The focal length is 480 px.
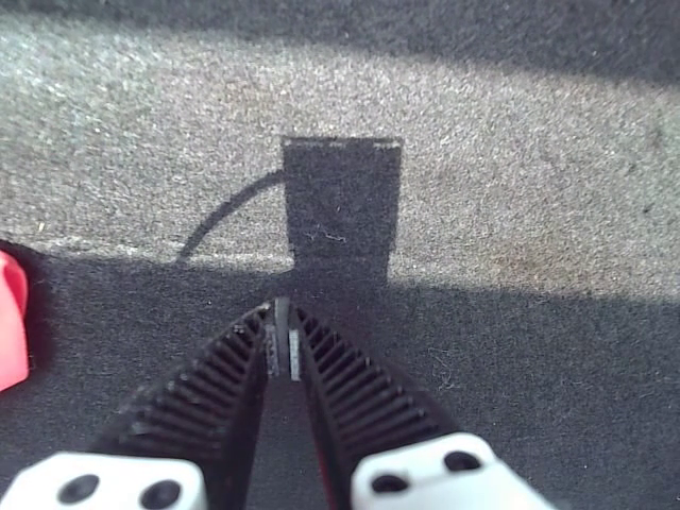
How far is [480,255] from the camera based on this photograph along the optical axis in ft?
0.589

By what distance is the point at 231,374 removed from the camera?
0.101 meters

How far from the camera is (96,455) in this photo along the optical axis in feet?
0.250

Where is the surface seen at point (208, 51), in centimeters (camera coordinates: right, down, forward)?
(-3.4, -5.6, 13.8)

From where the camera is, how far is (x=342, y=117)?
14.9 cm

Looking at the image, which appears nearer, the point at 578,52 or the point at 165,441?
the point at 165,441

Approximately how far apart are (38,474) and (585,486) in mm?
276

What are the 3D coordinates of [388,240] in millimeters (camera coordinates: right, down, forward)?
(21, -3, 173)

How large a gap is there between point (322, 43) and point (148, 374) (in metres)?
0.143

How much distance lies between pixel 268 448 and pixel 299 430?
0.018 meters

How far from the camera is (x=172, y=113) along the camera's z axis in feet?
0.478

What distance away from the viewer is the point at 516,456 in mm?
242

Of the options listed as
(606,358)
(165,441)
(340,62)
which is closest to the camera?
(165,441)

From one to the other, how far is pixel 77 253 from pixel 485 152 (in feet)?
0.467

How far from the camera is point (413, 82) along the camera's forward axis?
145 mm

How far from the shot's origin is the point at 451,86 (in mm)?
147

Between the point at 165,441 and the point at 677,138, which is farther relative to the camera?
the point at 677,138

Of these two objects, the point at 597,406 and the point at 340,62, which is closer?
the point at 340,62

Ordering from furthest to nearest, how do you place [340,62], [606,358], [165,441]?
[606,358] → [340,62] → [165,441]

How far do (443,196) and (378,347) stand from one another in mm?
70

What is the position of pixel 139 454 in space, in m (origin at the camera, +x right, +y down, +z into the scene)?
(-0.031, 0.034, 0.079)

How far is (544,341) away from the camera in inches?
8.08

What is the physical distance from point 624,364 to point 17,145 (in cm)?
25.1
